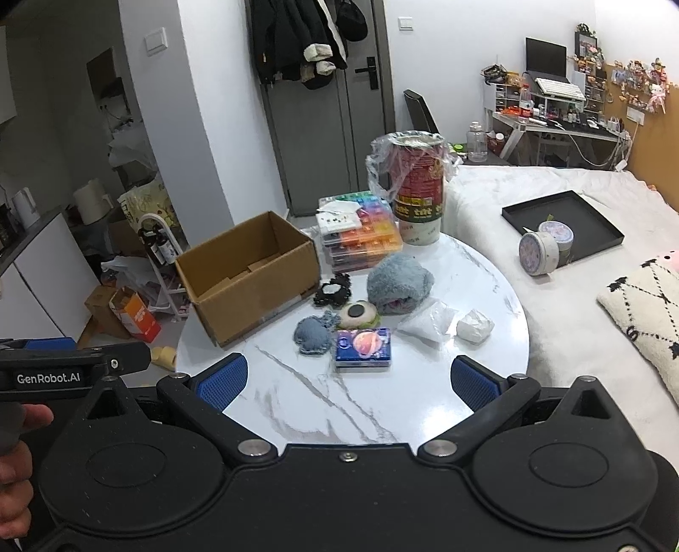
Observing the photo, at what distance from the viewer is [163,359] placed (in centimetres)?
125.7

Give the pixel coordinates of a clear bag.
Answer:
[429, 323]

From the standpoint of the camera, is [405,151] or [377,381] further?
[405,151]

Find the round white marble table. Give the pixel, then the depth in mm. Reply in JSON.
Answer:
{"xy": [382, 404], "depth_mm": 362}

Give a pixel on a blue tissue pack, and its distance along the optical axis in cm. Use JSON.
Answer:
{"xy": [364, 349], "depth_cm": 40.2}

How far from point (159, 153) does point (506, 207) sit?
135.3 centimetres

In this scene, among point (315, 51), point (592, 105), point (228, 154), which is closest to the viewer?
point (228, 154)

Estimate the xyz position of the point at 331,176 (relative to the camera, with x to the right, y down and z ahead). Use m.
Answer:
(-0.114, -0.699, 2.057)

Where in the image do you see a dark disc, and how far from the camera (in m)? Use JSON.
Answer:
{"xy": [356, 310], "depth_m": 0.447}

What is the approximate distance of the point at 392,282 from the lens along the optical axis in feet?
1.409

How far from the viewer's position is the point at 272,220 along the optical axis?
0.577 meters

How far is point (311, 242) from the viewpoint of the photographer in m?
0.476

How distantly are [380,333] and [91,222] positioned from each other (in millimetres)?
2052

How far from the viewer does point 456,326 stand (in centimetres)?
42.6

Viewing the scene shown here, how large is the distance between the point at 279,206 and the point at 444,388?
1.814 m

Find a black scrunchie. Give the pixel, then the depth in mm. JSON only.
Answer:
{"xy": [333, 289], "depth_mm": 507}

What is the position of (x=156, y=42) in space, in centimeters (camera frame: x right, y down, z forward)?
(-65.7, -81.6, 69.9)

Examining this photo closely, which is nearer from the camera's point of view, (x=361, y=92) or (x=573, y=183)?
(x=573, y=183)

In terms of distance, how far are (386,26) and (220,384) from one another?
1995 millimetres

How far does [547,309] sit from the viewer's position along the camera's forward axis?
74.3cm

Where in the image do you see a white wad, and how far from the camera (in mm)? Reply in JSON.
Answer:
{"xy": [475, 327], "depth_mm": 399}

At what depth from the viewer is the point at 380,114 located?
1.771m

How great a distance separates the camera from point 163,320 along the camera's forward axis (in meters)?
1.531
